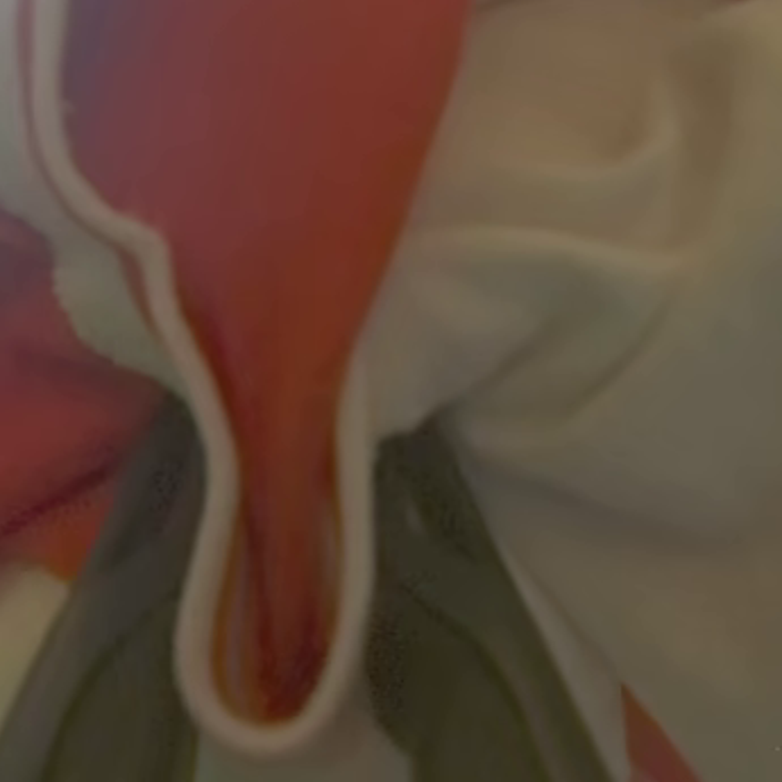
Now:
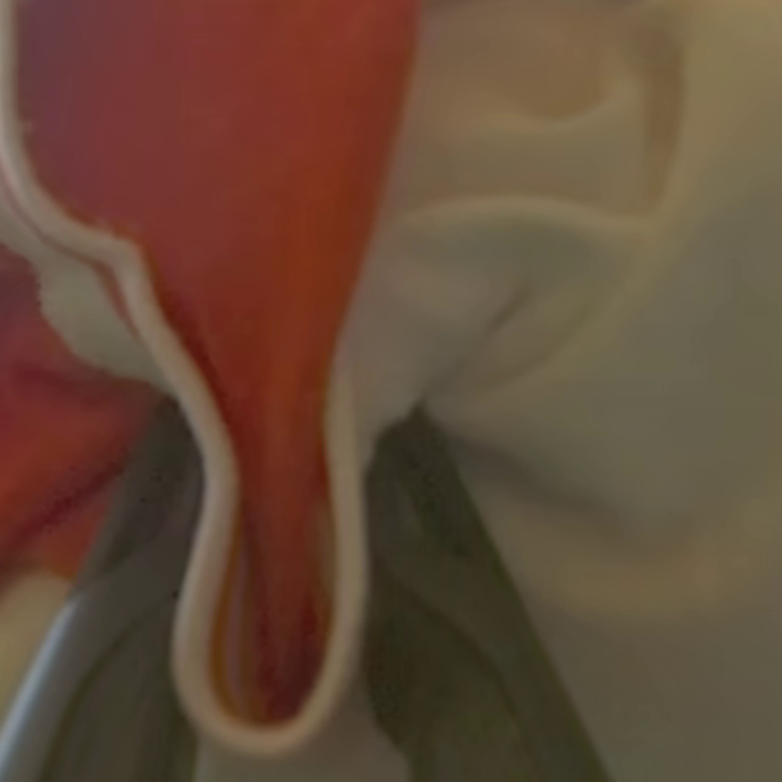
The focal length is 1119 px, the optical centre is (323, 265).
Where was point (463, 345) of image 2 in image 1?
moved
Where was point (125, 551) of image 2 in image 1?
on the gripper
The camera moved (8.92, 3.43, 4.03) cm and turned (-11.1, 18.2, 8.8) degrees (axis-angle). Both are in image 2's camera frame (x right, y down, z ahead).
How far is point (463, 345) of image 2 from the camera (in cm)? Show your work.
In image 1: it moved, so can't triangulate
Depth ≈ 7.6 cm
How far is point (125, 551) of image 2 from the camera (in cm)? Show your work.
In image 1: it moves with the camera, so can't triangulate
Depth ≈ 7.1 cm
